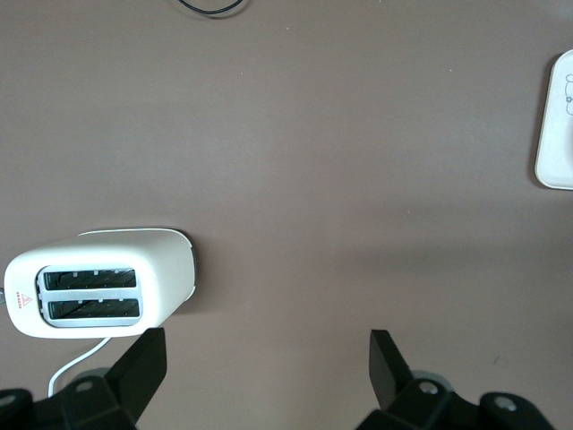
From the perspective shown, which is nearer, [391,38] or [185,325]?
[391,38]

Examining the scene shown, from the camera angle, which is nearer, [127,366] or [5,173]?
[127,366]

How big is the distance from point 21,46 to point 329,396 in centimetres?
81.4

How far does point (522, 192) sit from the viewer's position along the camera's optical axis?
585 millimetres

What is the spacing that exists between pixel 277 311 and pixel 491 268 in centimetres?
38.3

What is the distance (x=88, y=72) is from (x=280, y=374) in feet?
2.060

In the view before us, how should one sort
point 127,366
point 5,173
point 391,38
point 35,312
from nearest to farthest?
point 127,366 < point 35,312 < point 391,38 < point 5,173

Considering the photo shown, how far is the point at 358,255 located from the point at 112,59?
1.758ft

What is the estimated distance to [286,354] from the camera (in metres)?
0.631

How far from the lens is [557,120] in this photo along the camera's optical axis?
1.856 feet

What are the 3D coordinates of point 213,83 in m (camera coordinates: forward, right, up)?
(0.580, -0.127, 0.226)

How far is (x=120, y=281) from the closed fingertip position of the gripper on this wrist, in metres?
0.388

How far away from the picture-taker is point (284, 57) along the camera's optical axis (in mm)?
571

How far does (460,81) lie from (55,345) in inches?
33.70

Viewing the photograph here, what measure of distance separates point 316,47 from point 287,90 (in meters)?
0.084

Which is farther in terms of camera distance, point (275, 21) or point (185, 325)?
point (185, 325)

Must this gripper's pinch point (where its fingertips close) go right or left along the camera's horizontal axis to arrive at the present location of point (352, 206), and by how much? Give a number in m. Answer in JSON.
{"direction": "right", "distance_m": 0.118}

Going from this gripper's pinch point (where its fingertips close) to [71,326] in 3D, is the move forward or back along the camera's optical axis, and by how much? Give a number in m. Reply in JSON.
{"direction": "forward", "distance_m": 0.311}

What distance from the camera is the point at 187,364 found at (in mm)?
640

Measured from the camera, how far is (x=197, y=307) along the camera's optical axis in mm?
627

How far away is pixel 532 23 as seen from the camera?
553 millimetres

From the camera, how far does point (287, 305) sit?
2.035 feet

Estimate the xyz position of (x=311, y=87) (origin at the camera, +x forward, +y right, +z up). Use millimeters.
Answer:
(576, 36, 219)

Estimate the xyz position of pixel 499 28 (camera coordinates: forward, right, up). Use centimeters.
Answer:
(55.6, 33.9, 30.8)

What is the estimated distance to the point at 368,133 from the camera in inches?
22.89

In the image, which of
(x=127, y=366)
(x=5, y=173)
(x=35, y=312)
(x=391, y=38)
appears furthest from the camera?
(x=5, y=173)

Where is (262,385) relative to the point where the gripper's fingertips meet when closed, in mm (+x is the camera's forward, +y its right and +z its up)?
(476, -39, -247)
